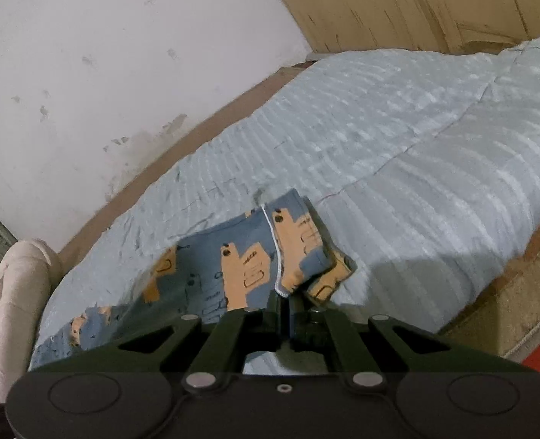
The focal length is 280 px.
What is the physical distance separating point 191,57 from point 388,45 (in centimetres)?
93.9

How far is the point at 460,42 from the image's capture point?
16.62 inches

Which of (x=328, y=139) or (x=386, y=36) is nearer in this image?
(x=328, y=139)

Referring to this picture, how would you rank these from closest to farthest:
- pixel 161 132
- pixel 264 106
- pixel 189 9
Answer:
pixel 264 106, pixel 189 9, pixel 161 132

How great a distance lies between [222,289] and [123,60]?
4.759 feet

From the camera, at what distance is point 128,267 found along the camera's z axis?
0.447m

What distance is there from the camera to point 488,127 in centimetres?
17.7

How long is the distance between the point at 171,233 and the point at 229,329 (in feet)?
1.219

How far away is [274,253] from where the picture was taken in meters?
0.191

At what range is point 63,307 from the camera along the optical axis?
58.7 centimetres

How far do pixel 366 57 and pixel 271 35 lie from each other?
957mm

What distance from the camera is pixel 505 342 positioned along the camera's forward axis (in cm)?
13.5

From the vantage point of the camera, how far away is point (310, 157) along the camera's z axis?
1.123 ft

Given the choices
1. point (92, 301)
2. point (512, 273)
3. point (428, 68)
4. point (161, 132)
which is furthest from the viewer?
point (161, 132)

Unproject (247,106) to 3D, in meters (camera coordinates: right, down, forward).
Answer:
(-0.089, -0.428, 1.034)

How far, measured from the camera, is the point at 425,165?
20.4cm

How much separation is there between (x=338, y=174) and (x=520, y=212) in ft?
0.583

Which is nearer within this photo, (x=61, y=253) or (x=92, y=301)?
(x=92, y=301)

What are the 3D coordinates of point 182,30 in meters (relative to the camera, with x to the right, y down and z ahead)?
(-0.434, -0.917, 1.131)

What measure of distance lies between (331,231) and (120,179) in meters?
1.535

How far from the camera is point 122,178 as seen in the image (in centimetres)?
144.9

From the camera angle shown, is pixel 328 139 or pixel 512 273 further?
pixel 328 139

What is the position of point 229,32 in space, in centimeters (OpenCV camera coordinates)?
(-20.8, -90.8, 118.1)
